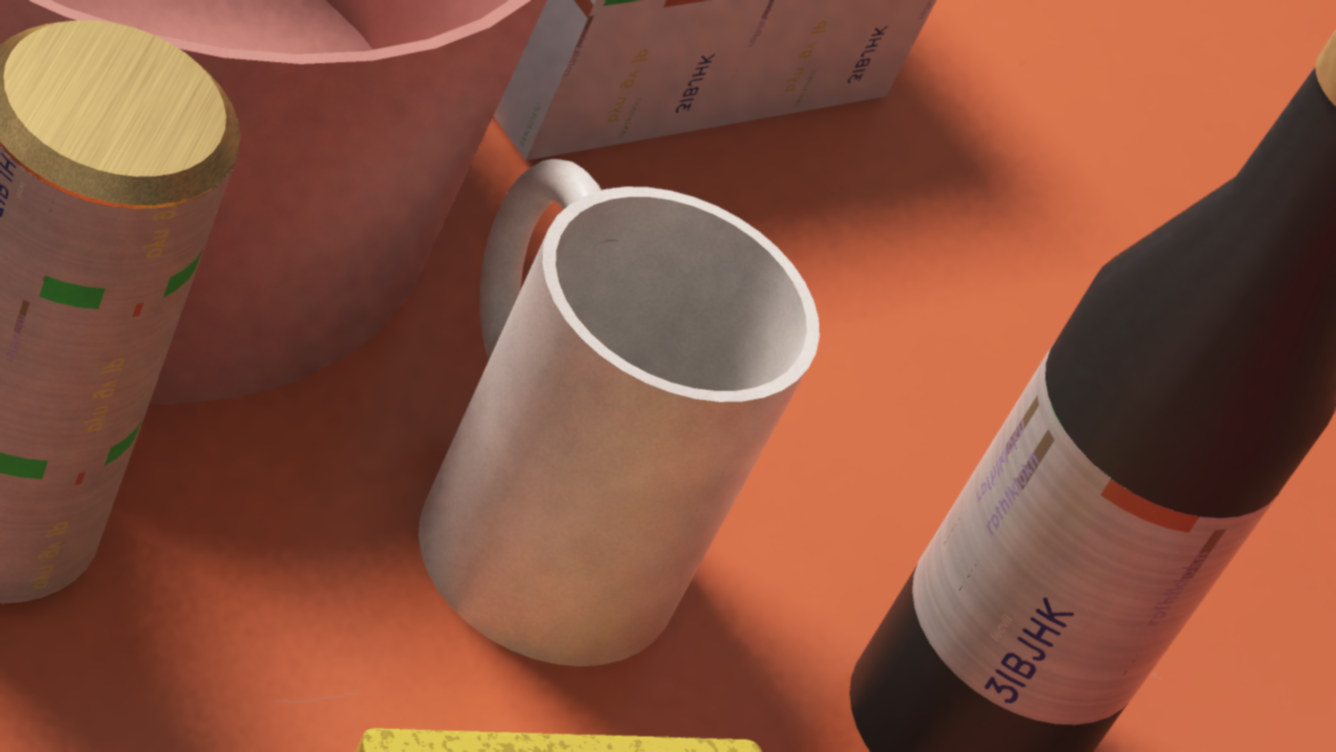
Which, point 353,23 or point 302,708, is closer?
point 302,708

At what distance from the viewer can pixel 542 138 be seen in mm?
896

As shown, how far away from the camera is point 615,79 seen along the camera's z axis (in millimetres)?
894

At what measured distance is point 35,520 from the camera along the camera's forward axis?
0.710 metres

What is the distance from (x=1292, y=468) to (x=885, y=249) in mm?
231

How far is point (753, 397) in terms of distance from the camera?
0.724 metres

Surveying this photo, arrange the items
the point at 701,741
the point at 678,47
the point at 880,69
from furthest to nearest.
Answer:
the point at 880,69 → the point at 678,47 → the point at 701,741

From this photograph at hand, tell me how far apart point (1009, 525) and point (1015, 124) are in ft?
0.906

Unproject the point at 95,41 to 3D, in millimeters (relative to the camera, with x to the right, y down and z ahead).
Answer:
(-116, -68, 668)

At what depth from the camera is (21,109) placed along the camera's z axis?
25.46 inches

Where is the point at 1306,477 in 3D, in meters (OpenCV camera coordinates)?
(0.179, 0.029, 0.925)

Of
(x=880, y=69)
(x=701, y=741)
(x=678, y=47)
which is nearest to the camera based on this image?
(x=701, y=741)

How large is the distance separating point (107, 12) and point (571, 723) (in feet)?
0.799

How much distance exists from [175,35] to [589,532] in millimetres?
215

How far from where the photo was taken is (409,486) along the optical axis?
80.2 cm

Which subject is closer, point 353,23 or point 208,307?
point 208,307

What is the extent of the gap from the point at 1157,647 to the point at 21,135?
28.5 cm

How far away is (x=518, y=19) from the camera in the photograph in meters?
0.761

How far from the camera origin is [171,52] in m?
0.674

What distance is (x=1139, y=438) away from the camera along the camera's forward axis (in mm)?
706

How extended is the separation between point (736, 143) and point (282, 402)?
0.619ft

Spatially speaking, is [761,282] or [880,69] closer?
[761,282]

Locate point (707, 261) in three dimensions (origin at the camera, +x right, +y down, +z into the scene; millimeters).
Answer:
(9, -27, 771)
